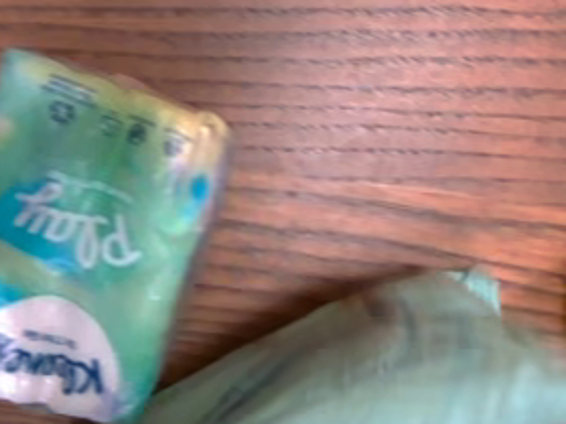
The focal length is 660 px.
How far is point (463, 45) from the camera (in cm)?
17.3
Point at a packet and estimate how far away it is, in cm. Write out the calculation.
Position in the image: (100, 159)
Endpoints: (30, 405), (122, 81)
Size in pixels = sqrt((122 - 30)**2 + (405 - 81)**2) = 337 px
Actual size ~ 7.4 cm
Depth = focal length * actual size / size in pixels = 660 * 7.4 / 337 = 14.5 cm
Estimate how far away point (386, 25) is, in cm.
16.9
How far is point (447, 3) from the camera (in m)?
0.171
